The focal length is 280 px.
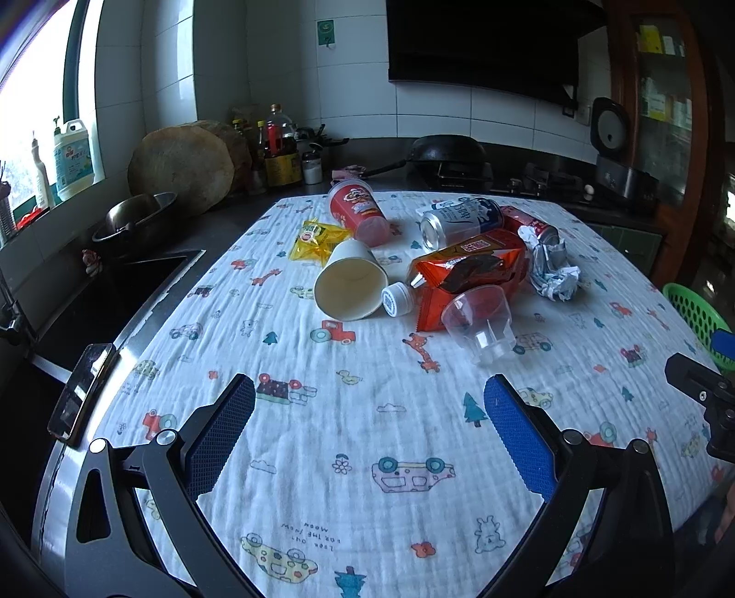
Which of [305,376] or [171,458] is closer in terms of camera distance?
[171,458]

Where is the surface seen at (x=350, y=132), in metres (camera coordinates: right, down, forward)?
(-0.084, -0.711, 1.078)

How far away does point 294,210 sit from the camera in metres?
0.61

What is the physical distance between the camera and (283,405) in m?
0.21

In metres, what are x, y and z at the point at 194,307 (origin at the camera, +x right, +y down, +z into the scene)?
(-0.236, 0.013, 0.328)

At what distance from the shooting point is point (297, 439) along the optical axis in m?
0.19

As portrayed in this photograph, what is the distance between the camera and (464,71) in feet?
2.75

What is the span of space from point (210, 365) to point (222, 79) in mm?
1072

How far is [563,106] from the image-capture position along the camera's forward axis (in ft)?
2.93

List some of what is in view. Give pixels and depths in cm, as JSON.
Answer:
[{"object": "orange snack bag", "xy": [468, 272], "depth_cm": 22.4}, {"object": "paper cup", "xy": [350, 287], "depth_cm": 28.0}]

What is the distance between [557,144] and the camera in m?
1.02

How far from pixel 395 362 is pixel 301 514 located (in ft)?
0.50

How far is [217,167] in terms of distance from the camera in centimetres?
65.6

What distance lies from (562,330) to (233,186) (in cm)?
83.9

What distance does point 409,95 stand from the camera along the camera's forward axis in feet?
3.19

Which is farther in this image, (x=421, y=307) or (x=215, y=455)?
(x=421, y=307)

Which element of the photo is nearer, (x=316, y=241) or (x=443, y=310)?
(x=443, y=310)

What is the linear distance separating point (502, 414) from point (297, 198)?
0.73 metres
